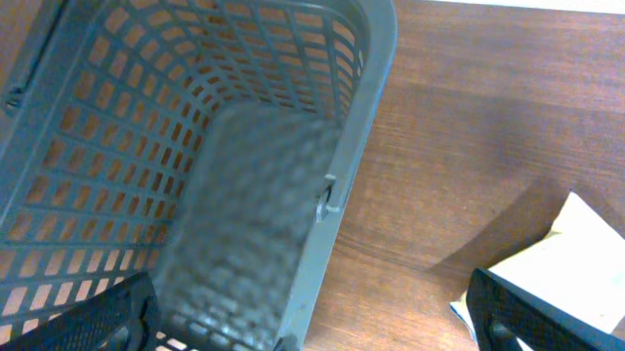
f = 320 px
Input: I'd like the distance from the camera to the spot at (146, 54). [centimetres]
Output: 37.5 cm
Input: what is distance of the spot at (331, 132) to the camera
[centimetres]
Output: 46.9 cm
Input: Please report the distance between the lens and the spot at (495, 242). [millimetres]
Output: 420 mm
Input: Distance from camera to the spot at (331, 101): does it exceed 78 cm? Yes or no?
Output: No
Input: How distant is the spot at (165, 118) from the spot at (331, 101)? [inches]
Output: 8.8 in
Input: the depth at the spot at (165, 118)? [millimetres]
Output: 424 mm
